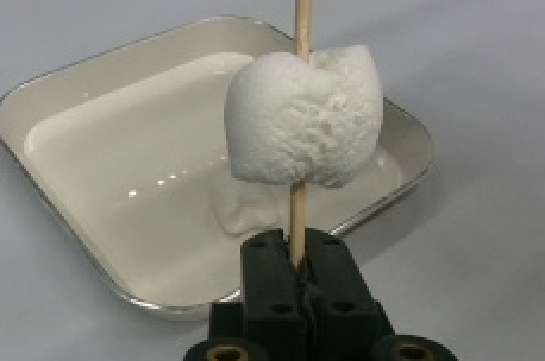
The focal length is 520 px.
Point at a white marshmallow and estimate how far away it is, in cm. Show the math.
Location: (305, 117)
Edge pixels: (224, 116), (381, 116)
Size in pixels = 381 − 224 = 157 px
Actual size ≈ 3.2 cm
Distance = focal length × actual size / size in pixels = 520 × 3.2 / 157 = 10.6 cm
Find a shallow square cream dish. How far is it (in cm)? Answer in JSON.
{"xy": [94, 98], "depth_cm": 25.6}
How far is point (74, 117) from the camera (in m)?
0.249
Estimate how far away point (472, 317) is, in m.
0.188
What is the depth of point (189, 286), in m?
0.191
